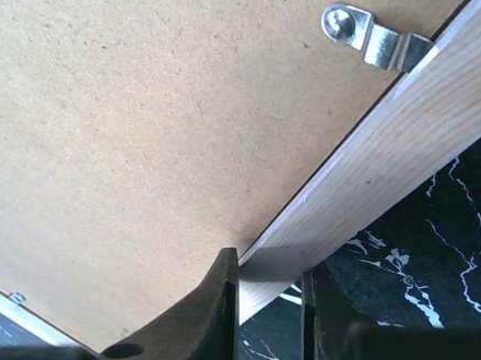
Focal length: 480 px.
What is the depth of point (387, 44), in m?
0.091
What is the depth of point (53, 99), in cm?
14.4
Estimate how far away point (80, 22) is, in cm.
11.7
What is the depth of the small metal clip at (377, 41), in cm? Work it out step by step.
Physical span ≈ 2.1 cm
Edges: (321, 16), (419, 60)
Span in pixels = sqrt((419 - 321)^2 + (60 - 16)^2) = 107 px
Distance = focal length * physical span / span in pixels = 480 * 2.1 / 107 = 9.4 cm
